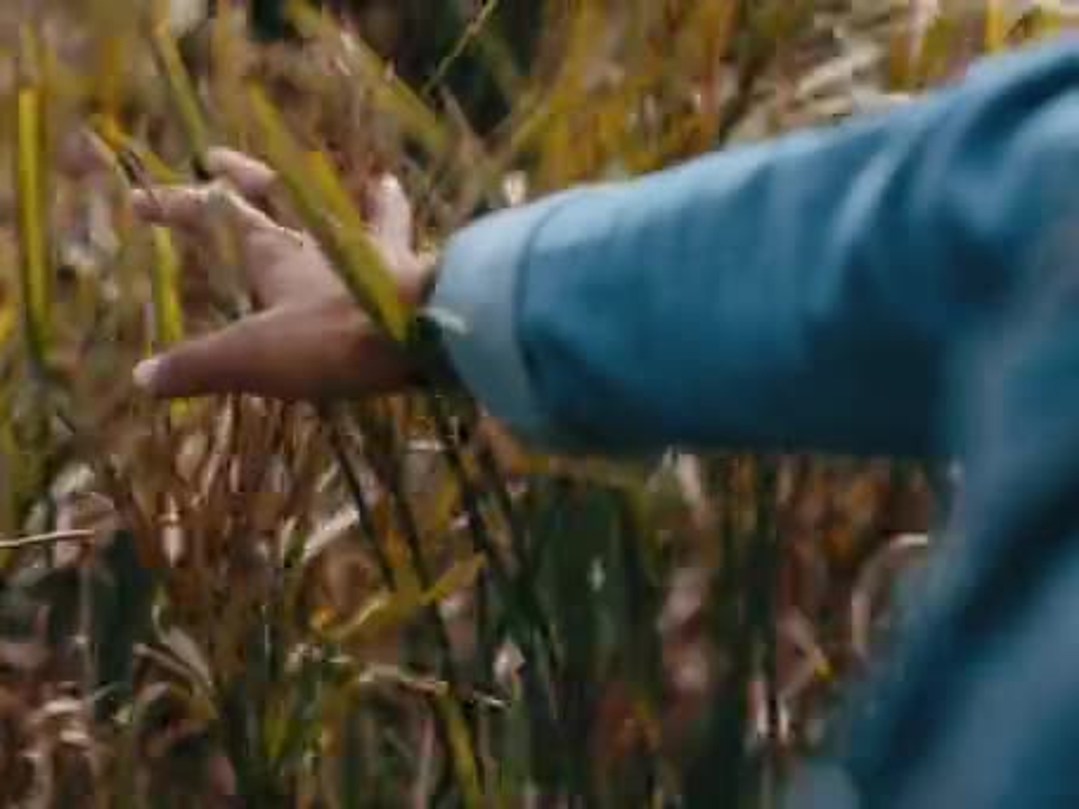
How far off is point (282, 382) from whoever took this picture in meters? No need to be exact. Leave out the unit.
1.9
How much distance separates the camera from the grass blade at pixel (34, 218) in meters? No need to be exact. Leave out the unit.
2.3
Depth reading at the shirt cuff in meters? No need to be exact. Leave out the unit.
1.8
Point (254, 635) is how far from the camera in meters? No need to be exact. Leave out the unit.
2.2
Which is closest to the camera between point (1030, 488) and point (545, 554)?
point (1030, 488)
